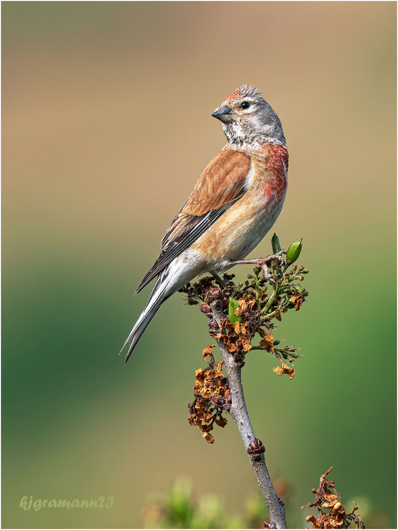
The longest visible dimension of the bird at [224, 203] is 13 centimetres.
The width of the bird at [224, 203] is 4 centimetres.
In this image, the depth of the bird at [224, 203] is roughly 32 centimetres.
